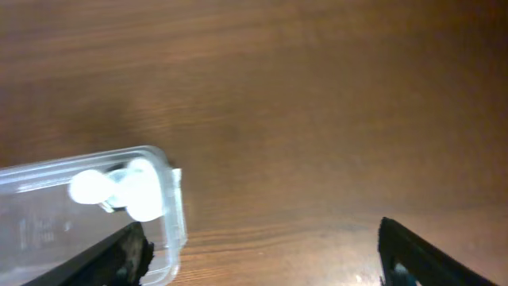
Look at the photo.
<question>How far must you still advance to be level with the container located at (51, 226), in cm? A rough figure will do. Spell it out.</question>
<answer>eighteen centimetres</answer>
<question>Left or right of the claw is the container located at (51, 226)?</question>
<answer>left</answer>
